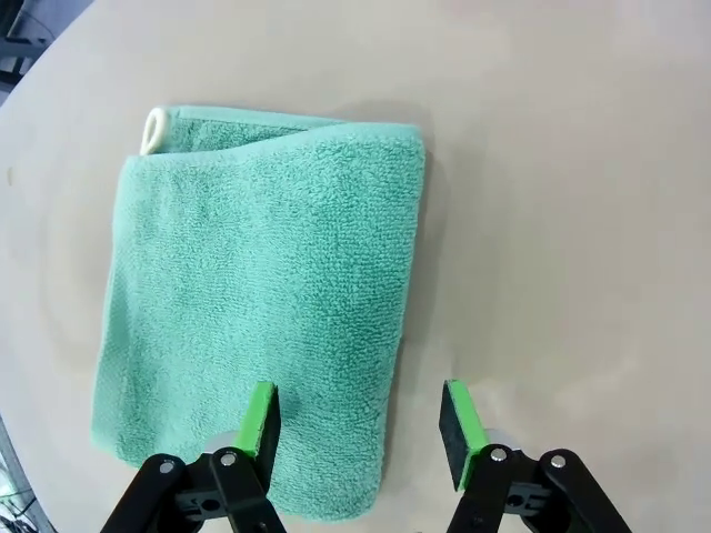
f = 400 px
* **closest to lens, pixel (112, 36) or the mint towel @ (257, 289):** the mint towel @ (257, 289)
